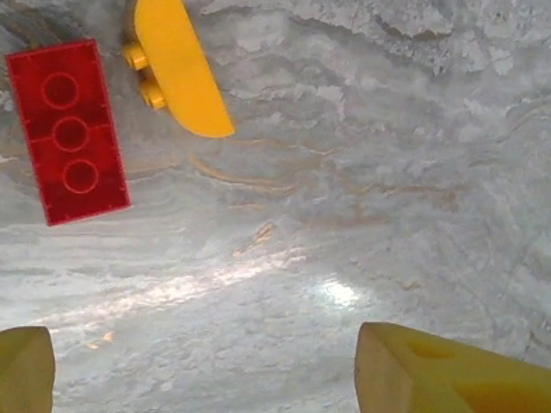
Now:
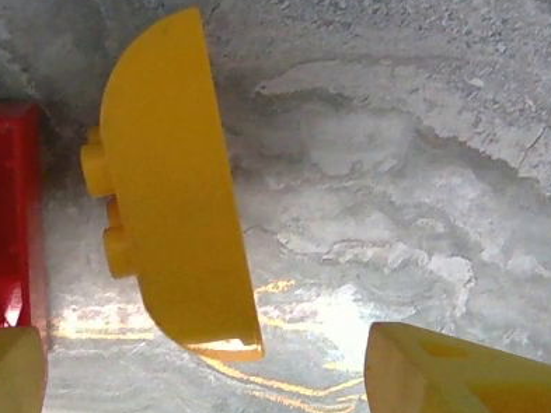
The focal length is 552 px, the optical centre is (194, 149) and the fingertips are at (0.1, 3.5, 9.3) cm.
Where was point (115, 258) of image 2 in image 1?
[154, 100]
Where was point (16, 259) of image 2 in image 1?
[105, 112]
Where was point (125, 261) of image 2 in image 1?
[159, 98]
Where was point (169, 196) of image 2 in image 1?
[175, 59]
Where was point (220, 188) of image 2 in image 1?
[199, 56]
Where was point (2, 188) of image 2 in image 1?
[90, 77]
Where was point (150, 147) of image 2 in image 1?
[161, 37]
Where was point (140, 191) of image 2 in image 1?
[162, 59]
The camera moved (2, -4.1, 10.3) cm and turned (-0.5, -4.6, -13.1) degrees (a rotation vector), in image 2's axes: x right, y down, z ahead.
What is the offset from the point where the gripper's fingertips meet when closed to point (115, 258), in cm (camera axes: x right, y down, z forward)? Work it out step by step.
Match in image 1: (154, 100)
Lens distortion: small
Corrected for the turn = (154, 100) rotated by (0.5, 4.6, 13.1) degrees = (211, 93)
Parallax in y = 93 - 258 = -165 px
Pixels from centre = 93 - 149 = -56 px
Depth = (focal length · move down - pixels from centre · move ahead) / parallax = (552 · (-4.1) - (-56) · 10.3) / (-165) = (-2263.2 - (-576.8)) / (-165) = -1686.4 / (-165) = 10.2 cm
Right of the camera = (x - centre x) · depth / focal length = (115 - 194) · 10.2 / 552 = -1.5 cm
Down from the camera = (y - centre y) · depth / focal length = (258 - 149) · 10.2 / 552 = 2.0 cm
Offset = (right, down, depth) - fingertips = (-1.5, 2.0, 10.2) - (0.1, 3.5, 9.3) = (-1.6, -1.5, 0.9) cm
Between the fingers? maybe
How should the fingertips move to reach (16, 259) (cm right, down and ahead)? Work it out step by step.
Match in image 1: (105, 112)
Lens distortion: small
Corrected for the turn = (105, 112) rotated by (0.5, 4.6, 13.1) degrees = (161, 94)
Parallax in y = 94 - 259 = -165 px
Pixels from centre = 94 - 149 = -55 px
Depth = (focal length · move down - pixels from centre · move ahead) / parallax = (552 · (-4.1) - (-55) · 10.3) / (-165) = (-2263.2 - (-566.5)) / (-165) = -1696.7 / (-165) = 10.3 cm
Right of the camera = (x - centre x) · depth / focal length = (16 - 194) · 10.3 / 552 = -3.3 cm
Down from the camera = (y - centre y) · depth / focal length = (259 - 149) · 10.3 / 552 = 2.1 cm
Offset = (right, down, depth) - fingertips = (-3.3, 2.1, 10.3) - (0.1, 3.5, 9.3) = (-3.4, -1.4, 1.0) cm
Between the fingers? maybe
